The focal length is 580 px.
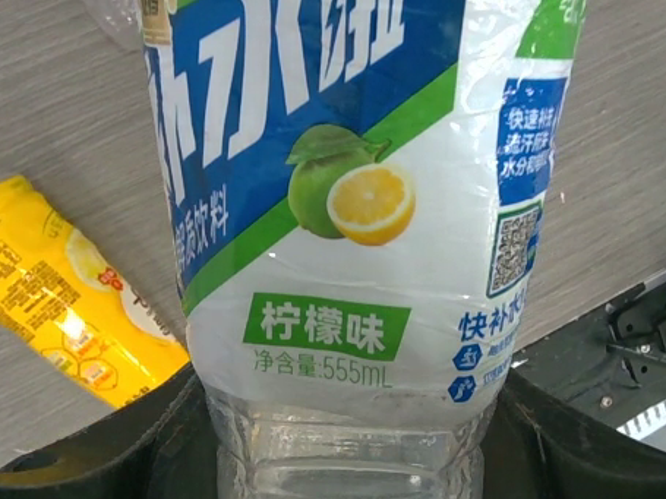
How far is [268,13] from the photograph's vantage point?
0.223 ft

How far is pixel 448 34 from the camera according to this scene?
0.06 metres

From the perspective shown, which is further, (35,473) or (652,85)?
(652,85)

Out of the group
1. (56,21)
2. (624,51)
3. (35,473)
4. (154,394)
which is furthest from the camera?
(624,51)

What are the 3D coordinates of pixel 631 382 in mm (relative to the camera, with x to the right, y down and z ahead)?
(253, 112, 466)

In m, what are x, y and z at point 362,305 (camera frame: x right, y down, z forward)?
(0.004, 0.008, 0.077)

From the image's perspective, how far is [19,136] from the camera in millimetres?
373

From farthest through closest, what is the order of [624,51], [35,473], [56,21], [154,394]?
1. [624,51]
2. [56,21]
3. [154,394]
4. [35,473]

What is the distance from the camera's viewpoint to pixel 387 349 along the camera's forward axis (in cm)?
8.0

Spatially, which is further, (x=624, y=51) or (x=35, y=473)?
(x=624, y=51)

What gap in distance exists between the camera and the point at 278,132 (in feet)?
0.24

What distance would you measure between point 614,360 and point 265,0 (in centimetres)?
48.1

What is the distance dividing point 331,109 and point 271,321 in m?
0.03

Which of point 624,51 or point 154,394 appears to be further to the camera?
point 624,51

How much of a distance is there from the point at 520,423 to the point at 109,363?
293mm

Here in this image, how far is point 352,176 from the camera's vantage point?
0.07 m

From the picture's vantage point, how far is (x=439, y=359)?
80mm

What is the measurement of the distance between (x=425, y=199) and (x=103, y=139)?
1.164 feet

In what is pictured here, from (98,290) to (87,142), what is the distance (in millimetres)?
106

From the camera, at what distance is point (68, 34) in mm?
375

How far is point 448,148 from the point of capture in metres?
0.07

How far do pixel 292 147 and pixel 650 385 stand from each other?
0.50 metres

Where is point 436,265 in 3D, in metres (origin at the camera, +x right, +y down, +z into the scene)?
(0.014, 0.002, 0.075)
